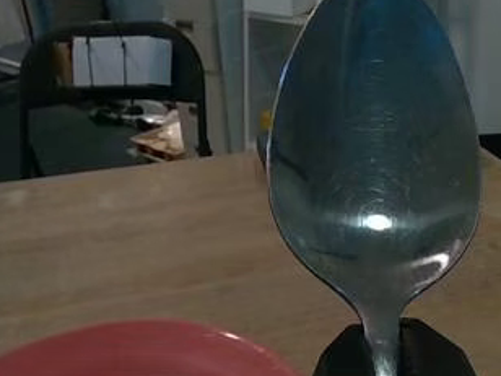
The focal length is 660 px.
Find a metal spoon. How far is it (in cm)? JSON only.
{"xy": [373, 160], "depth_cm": 12.1}
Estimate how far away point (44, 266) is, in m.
0.488
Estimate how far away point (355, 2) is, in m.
0.131
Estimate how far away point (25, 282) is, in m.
0.467
